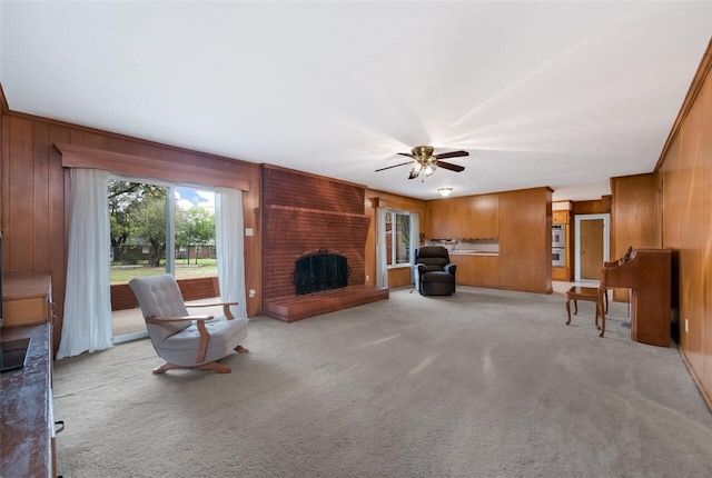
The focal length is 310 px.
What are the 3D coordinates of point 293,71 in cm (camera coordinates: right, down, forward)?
(-46, -124, 226)

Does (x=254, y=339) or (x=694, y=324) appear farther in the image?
(x=254, y=339)

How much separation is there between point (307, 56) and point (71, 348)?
3.73 metres

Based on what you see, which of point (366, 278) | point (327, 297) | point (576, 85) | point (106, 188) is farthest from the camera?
point (366, 278)

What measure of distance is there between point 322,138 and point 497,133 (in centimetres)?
204

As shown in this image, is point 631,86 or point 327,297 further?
point 327,297

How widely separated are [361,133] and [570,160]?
11.2 feet

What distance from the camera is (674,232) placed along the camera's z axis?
3.58 meters

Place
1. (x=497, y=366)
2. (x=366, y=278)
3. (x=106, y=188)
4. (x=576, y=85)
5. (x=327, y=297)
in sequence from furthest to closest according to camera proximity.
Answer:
(x=366, y=278) > (x=327, y=297) > (x=106, y=188) > (x=497, y=366) > (x=576, y=85)

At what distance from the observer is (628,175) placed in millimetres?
5762

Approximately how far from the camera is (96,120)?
316 cm

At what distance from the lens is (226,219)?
4.43 meters

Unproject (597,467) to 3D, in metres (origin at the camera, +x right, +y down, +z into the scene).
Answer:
(1.29, 1.22, 1.64)

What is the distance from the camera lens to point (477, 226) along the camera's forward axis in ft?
26.2

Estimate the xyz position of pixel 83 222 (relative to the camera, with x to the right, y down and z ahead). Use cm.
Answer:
(-291, -17, 328)

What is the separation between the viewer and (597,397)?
2.35 meters

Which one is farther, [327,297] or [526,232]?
[526,232]

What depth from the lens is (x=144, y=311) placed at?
9.20ft

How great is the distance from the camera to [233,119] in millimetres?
3141

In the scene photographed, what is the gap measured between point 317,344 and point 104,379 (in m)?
1.97

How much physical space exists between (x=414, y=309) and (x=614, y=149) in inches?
145

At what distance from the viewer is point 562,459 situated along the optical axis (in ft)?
5.55

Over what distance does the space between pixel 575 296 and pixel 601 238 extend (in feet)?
21.2
